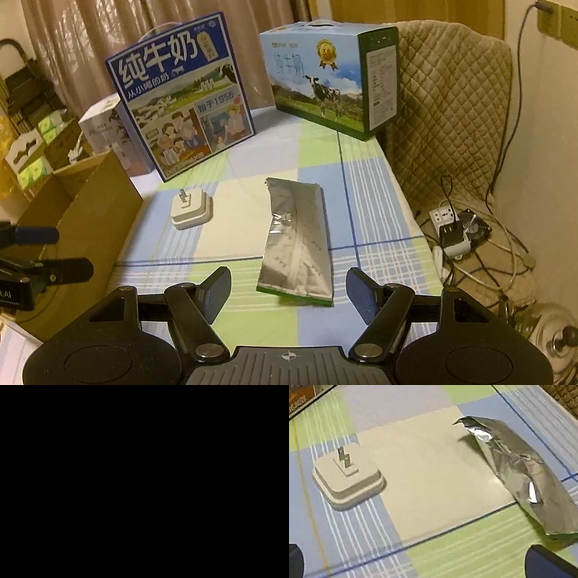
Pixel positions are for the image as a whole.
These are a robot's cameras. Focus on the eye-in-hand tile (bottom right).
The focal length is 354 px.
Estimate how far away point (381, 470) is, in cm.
40.2
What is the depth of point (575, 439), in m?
0.448
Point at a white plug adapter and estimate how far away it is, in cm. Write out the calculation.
Location: (349, 477)
Edge pixels: (319, 490), (374, 462)
Apparent span = √((374 − 319)² + (490 − 462)²) = 62 px
Actual span ≈ 6.5 cm
Distance = focal length × actual span / apparent span = 354 × 6.5 / 62 = 37.1 cm
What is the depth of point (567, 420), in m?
0.475
